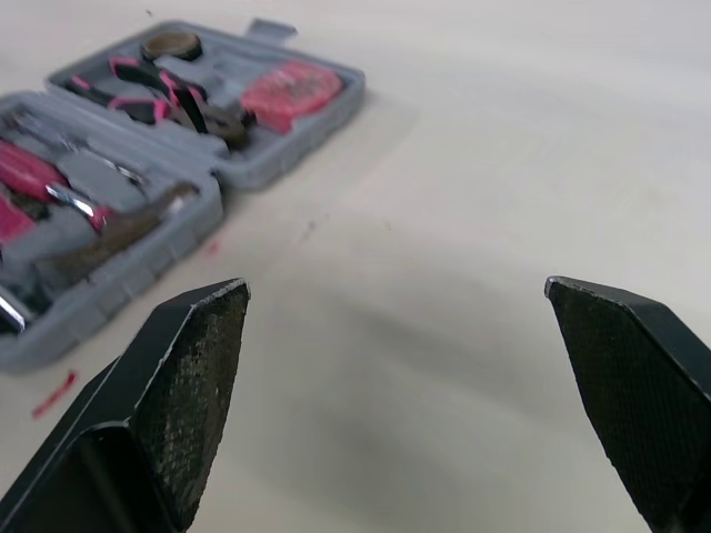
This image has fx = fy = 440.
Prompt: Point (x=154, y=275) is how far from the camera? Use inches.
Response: Roughly 7.7 inches from the viewpoint.

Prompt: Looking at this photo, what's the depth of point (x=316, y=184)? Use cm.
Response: I'd estimate 24.7 centimeters.

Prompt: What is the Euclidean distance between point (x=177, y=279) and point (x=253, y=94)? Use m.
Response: approx 0.124 meters

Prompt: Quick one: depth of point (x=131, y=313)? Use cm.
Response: About 19.3 centimeters from the camera.

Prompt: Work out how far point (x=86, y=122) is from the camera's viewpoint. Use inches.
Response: Roughly 10.1 inches.

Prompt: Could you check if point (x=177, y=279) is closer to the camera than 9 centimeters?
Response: No.

